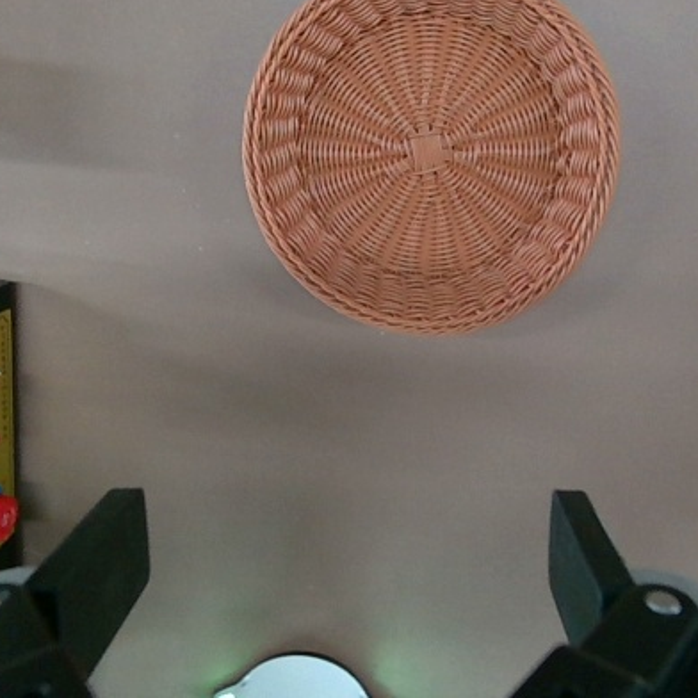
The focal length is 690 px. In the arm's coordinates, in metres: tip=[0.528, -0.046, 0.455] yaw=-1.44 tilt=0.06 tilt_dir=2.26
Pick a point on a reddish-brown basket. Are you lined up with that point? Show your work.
Reddish-brown basket: at (430, 146)
Spot straight below the gripper: (414, 239)
Offset right in the picture: about 0.014 m
Offset up in the picture: about 0.078 m
Picture right, in the arm's axes = (cos(yaw), sin(yaw)) = (cos(-1.44), sin(-1.44)) = (0.130, -0.991)
Picture up, in the arm's axes = (-sin(yaw), cos(yaw)) = (0.991, 0.130)
Move = offset right * picture right + offset up * picture up = 0.014 * (0.130, -0.991) + 0.078 * (0.991, 0.130) = (0.079, -0.004) m
Target = tip + move = (0.528, -0.046) + (0.079, -0.004) = (0.607, -0.050) m
Length of the move = sqrt(0.079^2 + (-0.004)^2) = 0.079 m
Lined up (within 0.02 m)? 0.079 >= 0.02, so no
